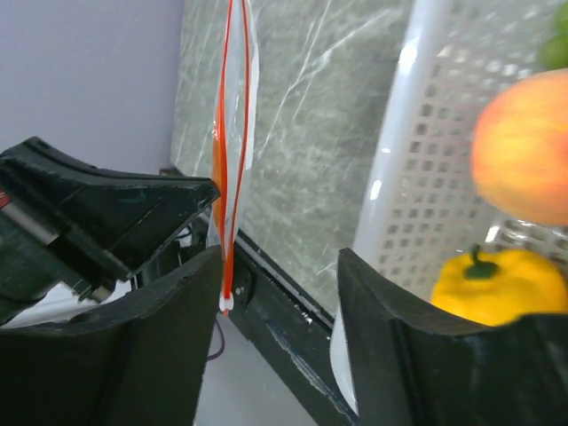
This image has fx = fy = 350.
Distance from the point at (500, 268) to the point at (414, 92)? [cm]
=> Roughly 11.8cm.
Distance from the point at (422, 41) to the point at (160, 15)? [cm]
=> Roughly 61.0cm.
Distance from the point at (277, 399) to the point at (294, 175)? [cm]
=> Roughly 31.8cm.
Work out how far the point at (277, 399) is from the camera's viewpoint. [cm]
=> It's about 49.0cm away.
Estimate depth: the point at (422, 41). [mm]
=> Roughly 176mm.
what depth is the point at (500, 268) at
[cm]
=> Looks like 21.0cm.
